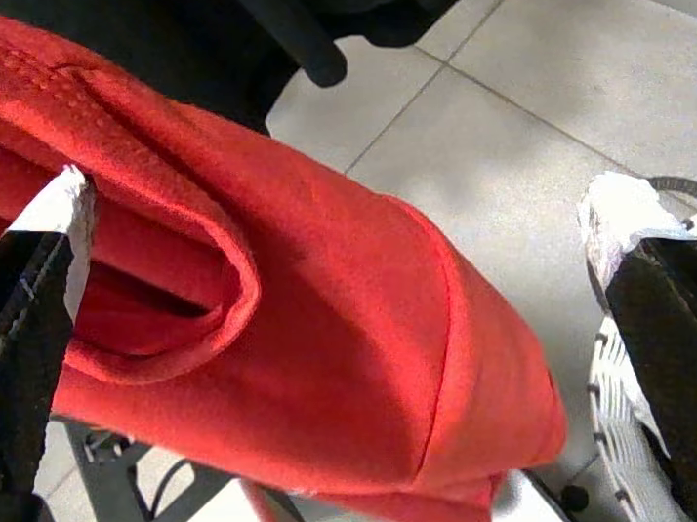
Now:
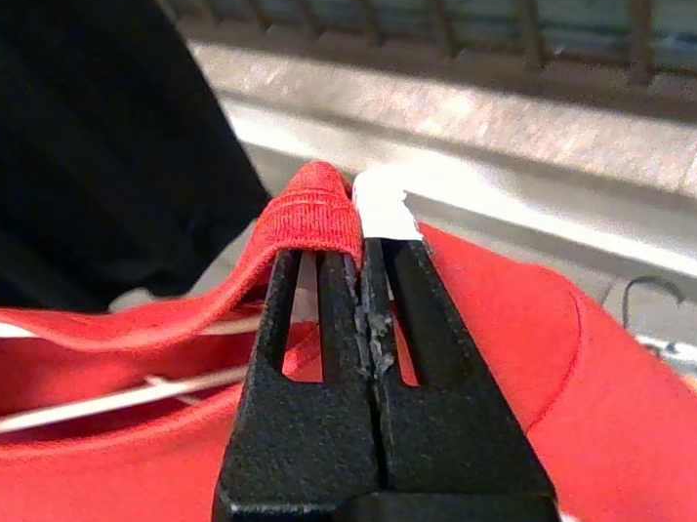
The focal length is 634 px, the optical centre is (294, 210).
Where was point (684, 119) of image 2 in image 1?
out of view
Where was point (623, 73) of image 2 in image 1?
out of view
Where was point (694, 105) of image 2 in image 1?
out of view
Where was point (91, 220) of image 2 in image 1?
out of view
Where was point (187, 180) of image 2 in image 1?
out of view
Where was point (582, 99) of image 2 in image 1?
out of view
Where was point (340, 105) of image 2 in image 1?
out of view
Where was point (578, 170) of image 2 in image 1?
out of view
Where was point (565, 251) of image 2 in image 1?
out of view
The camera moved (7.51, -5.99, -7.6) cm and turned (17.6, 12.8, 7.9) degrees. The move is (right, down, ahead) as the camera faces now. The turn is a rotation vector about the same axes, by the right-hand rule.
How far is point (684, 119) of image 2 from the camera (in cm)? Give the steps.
Same point in image 1: out of view, so can't triangulate
Depth by eye: about 73.8 cm
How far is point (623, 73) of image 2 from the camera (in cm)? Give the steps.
Same point in image 1: out of view, so can't triangulate
Depth by eye: about 77.5 cm
